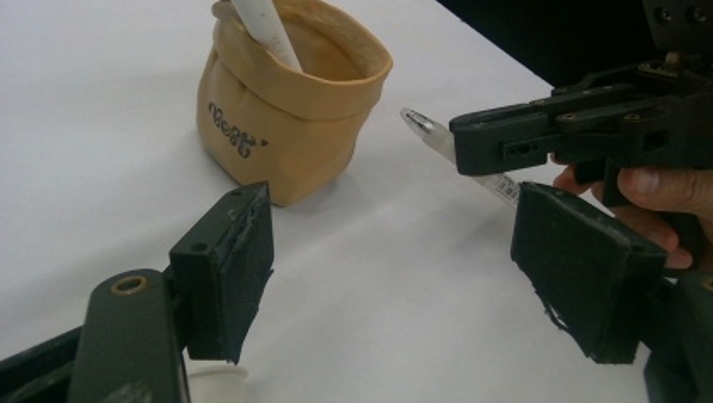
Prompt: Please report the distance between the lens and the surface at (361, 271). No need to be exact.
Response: 7 inches

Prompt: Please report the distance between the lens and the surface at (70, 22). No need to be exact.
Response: 9 inches

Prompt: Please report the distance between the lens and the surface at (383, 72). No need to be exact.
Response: 6 inches

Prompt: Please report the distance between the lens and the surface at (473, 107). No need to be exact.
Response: 13 inches

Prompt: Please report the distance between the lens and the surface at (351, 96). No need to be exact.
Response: 6 inches

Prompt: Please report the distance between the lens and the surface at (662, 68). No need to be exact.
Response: 7 inches

